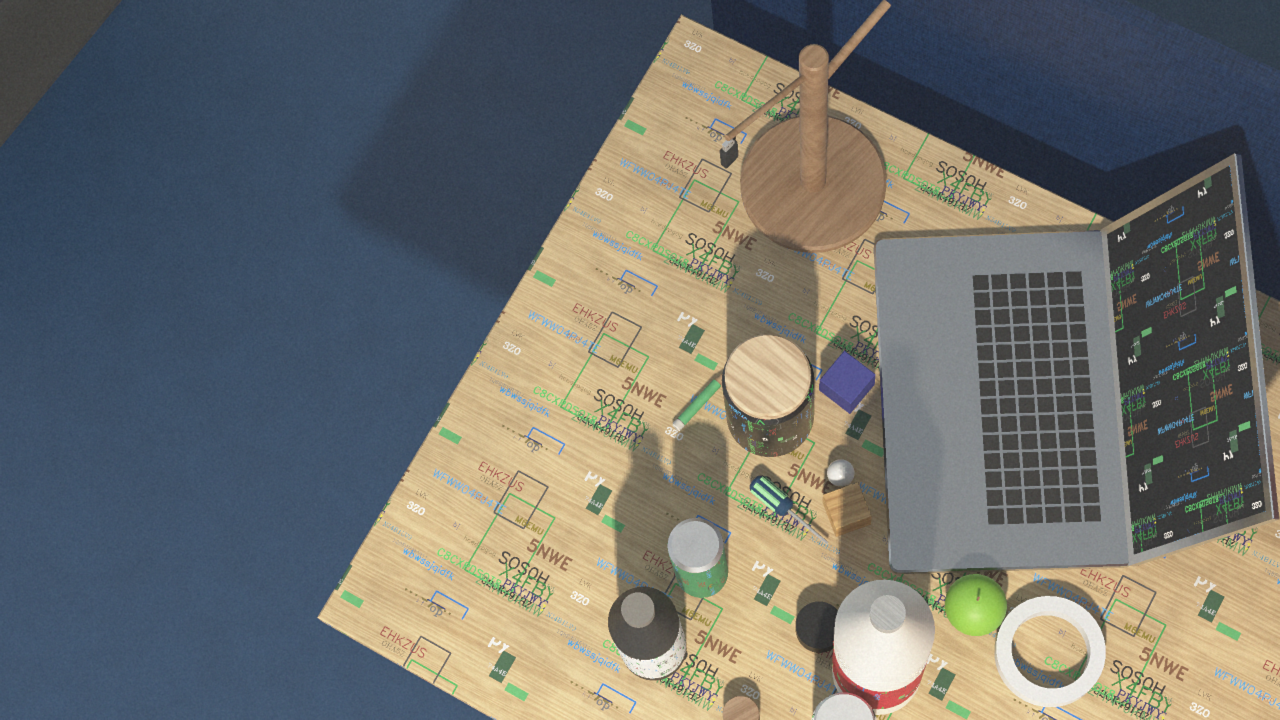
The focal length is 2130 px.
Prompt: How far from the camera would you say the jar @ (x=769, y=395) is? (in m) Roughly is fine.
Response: 2.0 m.

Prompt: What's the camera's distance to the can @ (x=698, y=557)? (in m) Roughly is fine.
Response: 2.0 m.

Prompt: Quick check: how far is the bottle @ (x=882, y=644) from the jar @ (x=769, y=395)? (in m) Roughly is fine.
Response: 0.3 m.

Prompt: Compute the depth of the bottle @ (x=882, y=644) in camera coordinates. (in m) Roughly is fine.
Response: 1.8 m.

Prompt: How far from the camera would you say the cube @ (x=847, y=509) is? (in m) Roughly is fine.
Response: 2.1 m.

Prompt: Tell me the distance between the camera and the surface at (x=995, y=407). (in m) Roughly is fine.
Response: 2.2 m.

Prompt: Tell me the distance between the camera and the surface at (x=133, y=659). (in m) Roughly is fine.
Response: 3.1 m.

